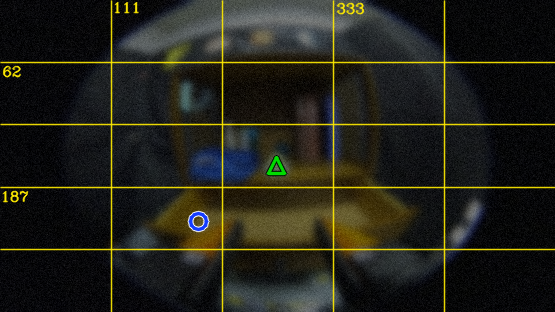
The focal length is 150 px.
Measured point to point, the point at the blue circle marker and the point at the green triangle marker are 299 mm apart.
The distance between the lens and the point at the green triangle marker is 398 mm.
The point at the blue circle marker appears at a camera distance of 345 mm.
